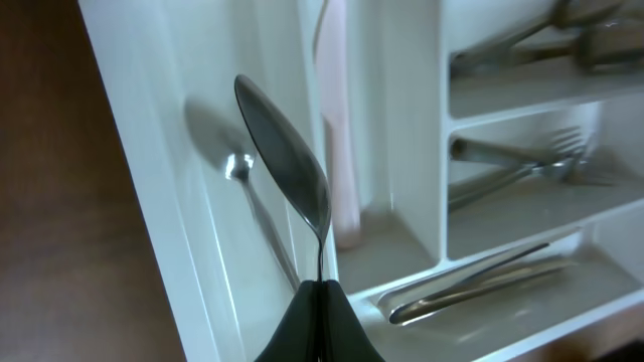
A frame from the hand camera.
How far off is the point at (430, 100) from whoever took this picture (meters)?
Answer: 0.20 m.
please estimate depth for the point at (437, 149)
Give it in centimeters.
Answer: Approximately 21 cm.
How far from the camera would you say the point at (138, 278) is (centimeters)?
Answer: 21 cm.
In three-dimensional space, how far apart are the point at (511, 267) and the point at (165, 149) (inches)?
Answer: I get 13 in.
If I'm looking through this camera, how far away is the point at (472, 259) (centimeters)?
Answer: The camera is 24 cm from the point at (472, 259).
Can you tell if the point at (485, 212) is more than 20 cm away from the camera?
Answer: yes
